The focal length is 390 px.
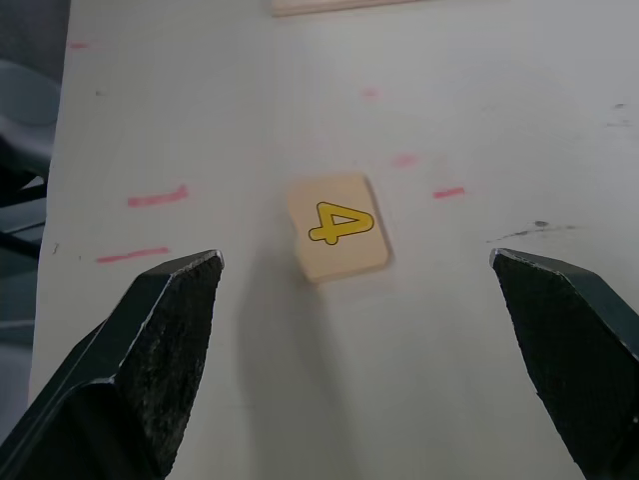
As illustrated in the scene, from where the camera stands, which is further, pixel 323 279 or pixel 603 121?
pixel 603 121

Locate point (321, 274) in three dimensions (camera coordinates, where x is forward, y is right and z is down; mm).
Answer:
(122, 1, 11)

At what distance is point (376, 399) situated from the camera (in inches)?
4.09

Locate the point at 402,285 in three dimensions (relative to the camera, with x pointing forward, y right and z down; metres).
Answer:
(0.120, 0.026, 0.014)

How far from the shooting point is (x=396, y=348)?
11.0 cm

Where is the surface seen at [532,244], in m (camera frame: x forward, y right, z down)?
(0.126, 0.070, 0.002)

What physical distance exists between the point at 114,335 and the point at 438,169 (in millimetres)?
119

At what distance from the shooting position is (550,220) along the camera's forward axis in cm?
13.1

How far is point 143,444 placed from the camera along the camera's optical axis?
0.060 m

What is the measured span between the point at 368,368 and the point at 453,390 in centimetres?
2.3

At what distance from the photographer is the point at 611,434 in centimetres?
6.3

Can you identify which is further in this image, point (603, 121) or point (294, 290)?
point (603, 121)

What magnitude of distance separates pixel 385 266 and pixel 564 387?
0.059 metres

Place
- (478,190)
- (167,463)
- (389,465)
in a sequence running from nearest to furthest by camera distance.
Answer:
(167,463), (389,465), (478,190)

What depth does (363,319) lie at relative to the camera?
0.115m

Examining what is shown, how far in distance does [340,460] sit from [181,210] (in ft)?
0.299

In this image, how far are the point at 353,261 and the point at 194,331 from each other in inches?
2.29

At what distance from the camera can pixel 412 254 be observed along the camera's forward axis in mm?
125

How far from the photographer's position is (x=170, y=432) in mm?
68

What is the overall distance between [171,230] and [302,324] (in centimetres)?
5.4

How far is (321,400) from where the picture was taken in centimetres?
10.4

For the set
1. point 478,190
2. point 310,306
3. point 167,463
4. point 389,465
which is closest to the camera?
point 167,463

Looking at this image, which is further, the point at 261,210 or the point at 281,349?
the point at 261,210
